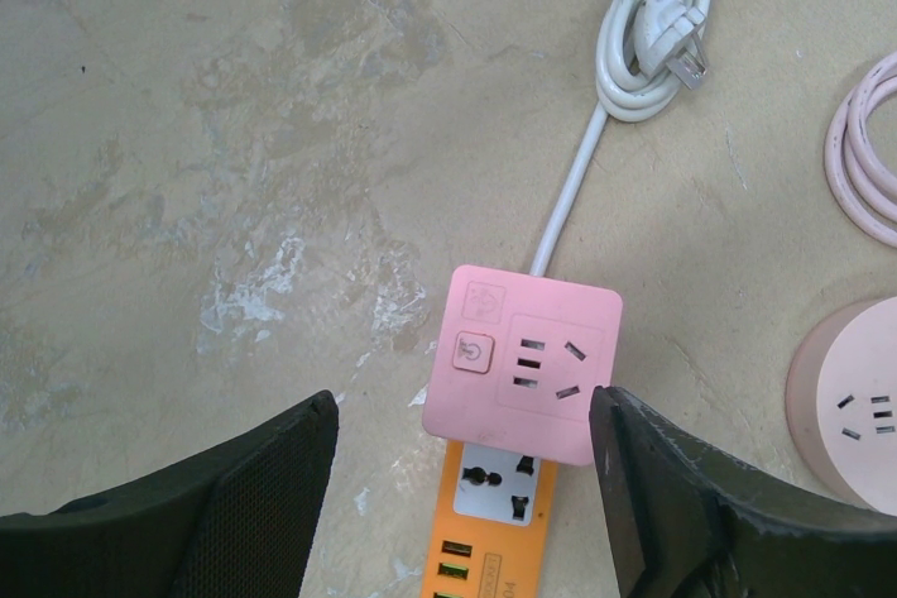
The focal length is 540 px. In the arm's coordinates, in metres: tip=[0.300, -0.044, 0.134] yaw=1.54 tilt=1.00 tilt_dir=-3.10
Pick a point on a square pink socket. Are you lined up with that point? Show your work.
Square pink socket: at (524, 359)
Going straight down, the gripper lands at: (485, 396)
Offset right in the image ≈ 0.014 m
Offset up in the image ≈ 0.011 m
Image right, in the arm's axes = (cos(yaw), sin(yaw)) = (cos(1.54), sin(1.54)) = (0.031, 1.000)
Image up, in the arm's axes = (-sin(yaw), cos(yaw)) = (-1.000, 0.031)
Move = offset right * image right + offset up * image up = 0.014 * (0.031, 1.000) + 0.011 * (-1.000, 0.031) = (-0.011, 0.014) m
Target = tip + move = (0.300, -0.044) + (-0.011, 0.014) = (0.289, -0.030) m
Distance to move = sqrt((-0.011)^2 + 0.014^2) = 0.018 m
Lined up (within 0.02 m)? 0.018 < 0.02, so yes
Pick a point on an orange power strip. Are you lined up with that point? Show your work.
Orange power strip: at (487, 553)
Going straight down, the gripper lands at: (485, 396)
Offset right in the image ≈ -0.006 m
Offset up in the image ≈ -0.066 m
Image right, in the arm's axes = (cos(yaw), sin(yaw)) = (cos(1.54), sin(1.54)) = (0.031, 1.000)
Image up, in the arm's axes = (-sin(yaw), cos(yaw)) = (-1.000, 0.031)
Move = offset right * image right + offset up * image up = -0.006 * (0.031, 1.000) + (-0.066) * (-1.000, 0.031) = (0.066, -0.008) m
Target = tip + move = (0.300, -0.044) + (0.066, -0.008) = (0.366, -0.052) m
Distance to move = sqrt(0.066^2 + (-0.008)^2) = 0.066 m
Lined up (within 0.02 m)? 0.066 >= 0.02, so no
